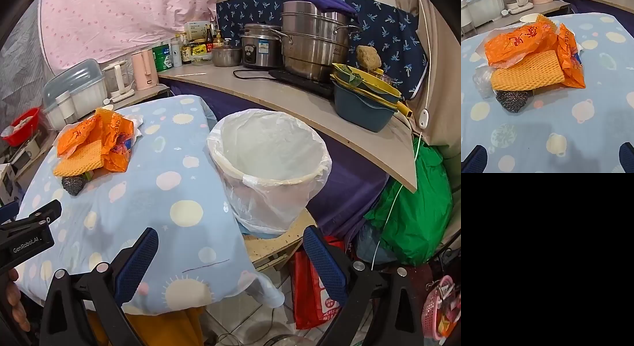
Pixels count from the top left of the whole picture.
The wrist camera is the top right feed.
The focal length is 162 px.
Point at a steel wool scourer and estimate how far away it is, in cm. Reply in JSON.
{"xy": [512, 99], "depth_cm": 27.9}
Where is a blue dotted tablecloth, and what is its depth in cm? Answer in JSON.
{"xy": [541, 137], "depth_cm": 26.6}
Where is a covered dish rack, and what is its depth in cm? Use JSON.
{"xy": [470, 3], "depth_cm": 63.4}
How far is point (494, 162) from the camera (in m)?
0.246
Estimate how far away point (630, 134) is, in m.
0.243
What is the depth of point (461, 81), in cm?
41.1
